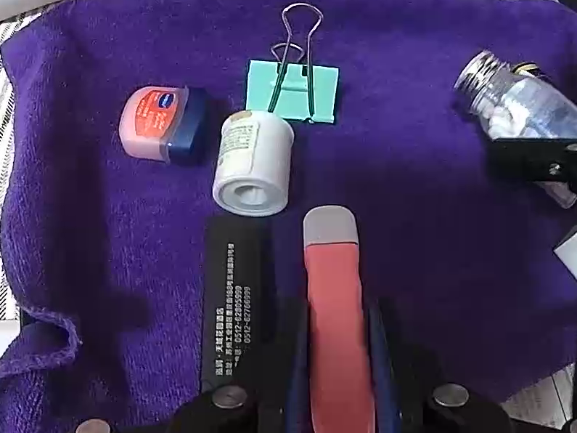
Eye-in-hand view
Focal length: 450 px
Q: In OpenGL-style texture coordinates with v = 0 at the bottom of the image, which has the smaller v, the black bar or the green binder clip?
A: the black bar
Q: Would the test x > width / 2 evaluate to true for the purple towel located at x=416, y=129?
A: yes
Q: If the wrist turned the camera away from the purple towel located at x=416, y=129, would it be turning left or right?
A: left
